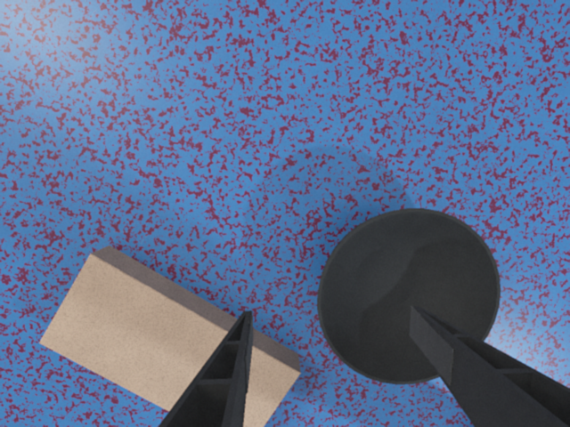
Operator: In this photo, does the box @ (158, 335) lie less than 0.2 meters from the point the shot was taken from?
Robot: no
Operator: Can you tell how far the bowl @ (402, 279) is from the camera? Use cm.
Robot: about 31.1 centimeters
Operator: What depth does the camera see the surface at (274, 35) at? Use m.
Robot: about 0.279 meters
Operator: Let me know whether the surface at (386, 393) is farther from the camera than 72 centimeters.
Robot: no
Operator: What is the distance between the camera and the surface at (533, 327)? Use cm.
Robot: about 32.8 centimeters
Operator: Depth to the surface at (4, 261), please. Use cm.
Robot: about 30.0 centimeters
